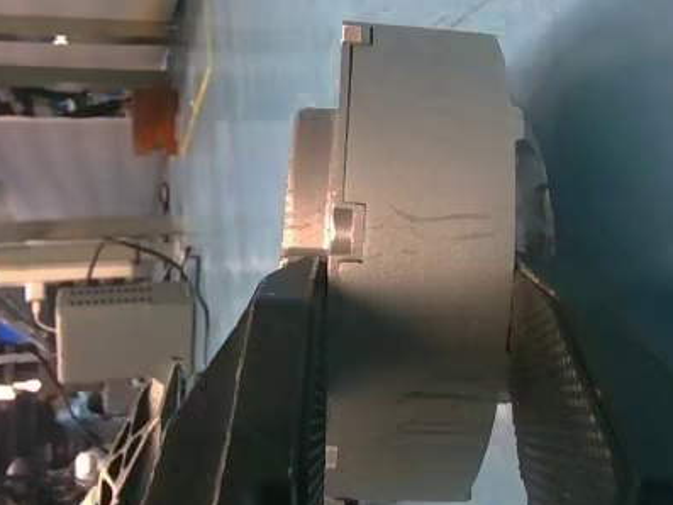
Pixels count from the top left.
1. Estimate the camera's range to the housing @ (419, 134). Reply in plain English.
I'd estimate 3.7 inches.
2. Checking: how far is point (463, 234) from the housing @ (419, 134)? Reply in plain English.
Roughly 0.6 inches in a straight line.
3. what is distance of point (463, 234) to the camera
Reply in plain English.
Point (463, 234) sits about 3.5 inches away.
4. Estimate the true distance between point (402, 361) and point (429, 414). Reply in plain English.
About 0.4 inches.
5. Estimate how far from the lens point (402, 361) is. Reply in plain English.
It's roughly 3.6 inches from the lens.
